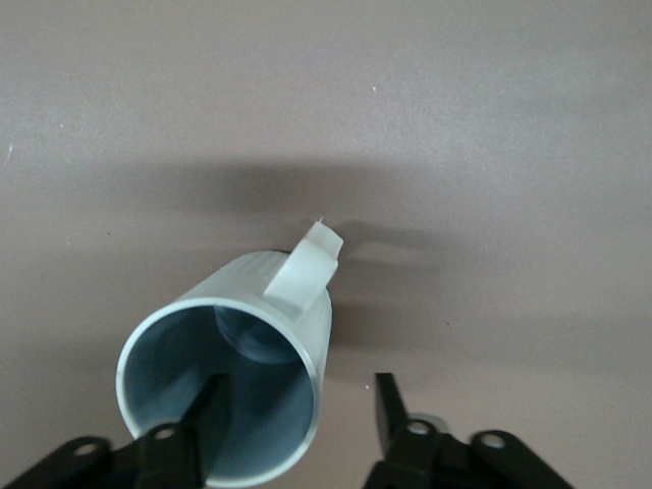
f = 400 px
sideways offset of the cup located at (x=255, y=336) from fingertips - left by 1.3in
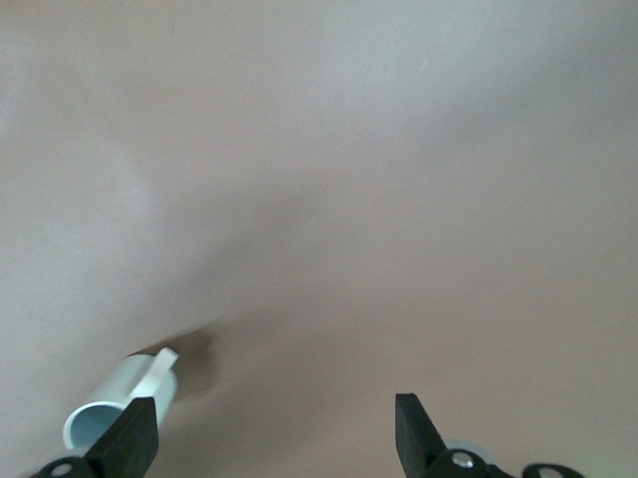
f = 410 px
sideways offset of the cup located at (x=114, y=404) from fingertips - left by 6.5in
